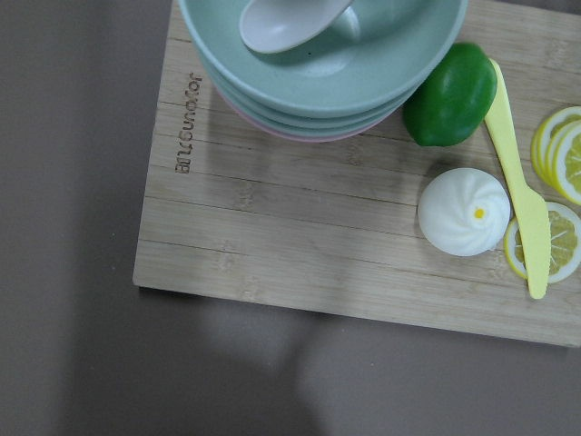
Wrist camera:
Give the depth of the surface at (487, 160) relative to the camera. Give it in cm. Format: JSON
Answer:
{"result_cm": 30.5}
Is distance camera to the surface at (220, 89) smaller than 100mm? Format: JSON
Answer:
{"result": false}
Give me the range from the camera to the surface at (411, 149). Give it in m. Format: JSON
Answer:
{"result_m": 0.303}
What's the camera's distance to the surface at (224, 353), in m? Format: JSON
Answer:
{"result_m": 0.315}
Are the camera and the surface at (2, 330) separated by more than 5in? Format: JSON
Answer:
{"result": true}
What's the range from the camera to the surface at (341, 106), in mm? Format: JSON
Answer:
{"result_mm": 190}
